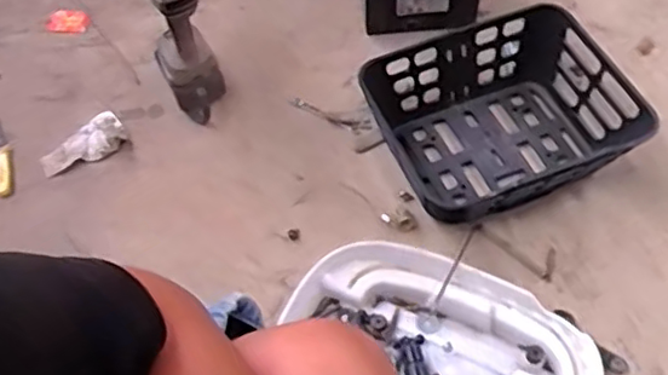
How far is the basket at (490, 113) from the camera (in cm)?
100.4
